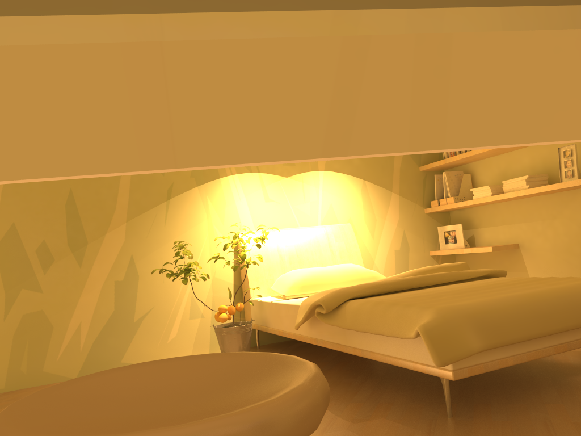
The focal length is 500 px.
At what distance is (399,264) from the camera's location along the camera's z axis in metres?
4.55

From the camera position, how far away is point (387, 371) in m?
2.71

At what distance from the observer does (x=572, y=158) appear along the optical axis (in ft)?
11.5

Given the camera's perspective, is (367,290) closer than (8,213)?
Yes

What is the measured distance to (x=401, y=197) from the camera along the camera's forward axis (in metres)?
4.64

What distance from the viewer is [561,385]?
216cm

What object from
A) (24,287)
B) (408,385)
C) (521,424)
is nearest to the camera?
(521,424)

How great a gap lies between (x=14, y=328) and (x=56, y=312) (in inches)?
10.2

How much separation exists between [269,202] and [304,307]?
1491 mm

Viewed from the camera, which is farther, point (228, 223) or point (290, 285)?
point (228, 223)

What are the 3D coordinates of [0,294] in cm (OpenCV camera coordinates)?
(-187, 50, 324)

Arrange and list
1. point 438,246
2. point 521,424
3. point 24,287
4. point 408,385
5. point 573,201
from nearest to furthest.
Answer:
point 521,424, point 408,385, point 24,287, point 573,201, point 438,246

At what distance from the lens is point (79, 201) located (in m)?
3.50

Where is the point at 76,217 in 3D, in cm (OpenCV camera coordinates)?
(-148, 0, 348)

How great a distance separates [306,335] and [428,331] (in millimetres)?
1213

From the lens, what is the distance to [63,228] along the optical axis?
11.3 ft

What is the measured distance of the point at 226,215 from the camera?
3.93 meters

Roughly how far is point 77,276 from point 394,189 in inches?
108

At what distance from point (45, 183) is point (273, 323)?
1815 millimetres

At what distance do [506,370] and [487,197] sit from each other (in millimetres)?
1877

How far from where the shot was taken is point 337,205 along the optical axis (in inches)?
171

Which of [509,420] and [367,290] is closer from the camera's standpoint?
[509,420]

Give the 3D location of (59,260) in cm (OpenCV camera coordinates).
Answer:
(-156, 29, 341)
